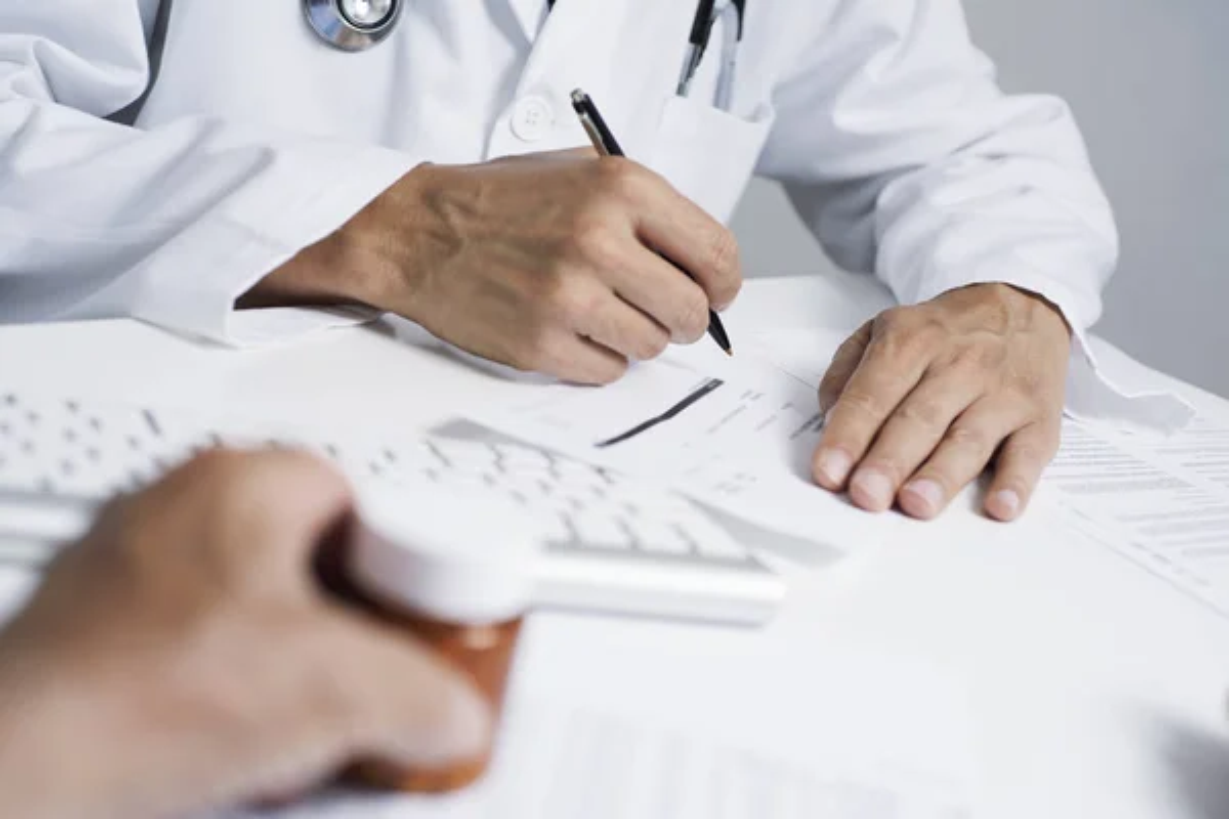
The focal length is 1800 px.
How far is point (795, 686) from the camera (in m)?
0.542
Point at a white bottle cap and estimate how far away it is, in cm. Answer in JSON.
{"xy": [445, 553], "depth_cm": 45.2}
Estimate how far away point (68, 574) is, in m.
0.441
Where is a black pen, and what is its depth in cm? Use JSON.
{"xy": [613, 150], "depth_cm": 76.4}
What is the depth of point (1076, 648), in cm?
59.6
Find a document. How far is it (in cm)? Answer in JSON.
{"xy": [705, 433], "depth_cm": 69.2}
